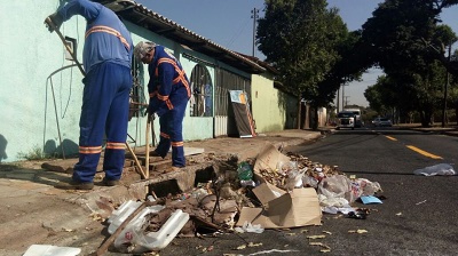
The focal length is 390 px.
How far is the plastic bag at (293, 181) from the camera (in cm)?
496.5
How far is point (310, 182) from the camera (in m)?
5.043
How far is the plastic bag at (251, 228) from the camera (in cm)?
352.3
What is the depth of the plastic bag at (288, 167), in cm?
568.4
